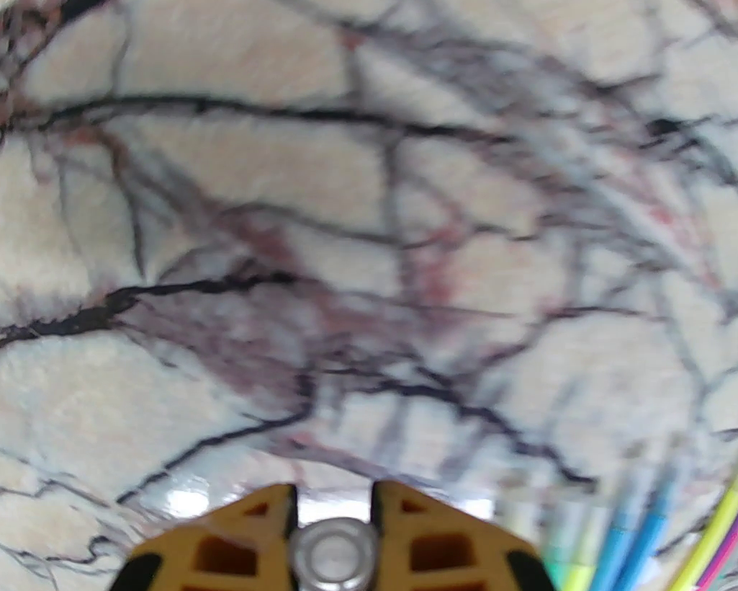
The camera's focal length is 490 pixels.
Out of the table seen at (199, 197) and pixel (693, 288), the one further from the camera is pixel (693, 288).
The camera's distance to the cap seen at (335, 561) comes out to 0.063 meters.
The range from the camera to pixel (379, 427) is 0.166 meters.
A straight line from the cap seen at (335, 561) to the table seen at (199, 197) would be 0.119 meters long.
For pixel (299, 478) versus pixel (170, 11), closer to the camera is pixel (170, 11).
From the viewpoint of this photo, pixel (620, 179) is 0.170 meters away.
